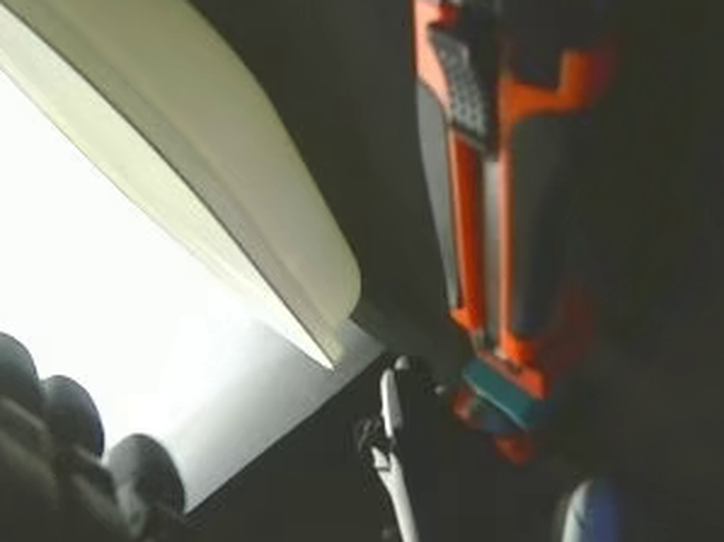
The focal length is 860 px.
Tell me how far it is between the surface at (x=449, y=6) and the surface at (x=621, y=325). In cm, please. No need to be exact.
~11 centimetres
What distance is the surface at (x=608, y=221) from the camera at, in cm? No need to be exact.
~16 centimetres
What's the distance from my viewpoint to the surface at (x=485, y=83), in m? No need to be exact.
~0.12 metres
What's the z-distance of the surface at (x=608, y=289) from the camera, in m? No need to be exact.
~0.18 metres
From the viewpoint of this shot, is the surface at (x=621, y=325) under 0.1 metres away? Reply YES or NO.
NO
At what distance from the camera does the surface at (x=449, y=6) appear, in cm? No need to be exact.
~11 centimetres
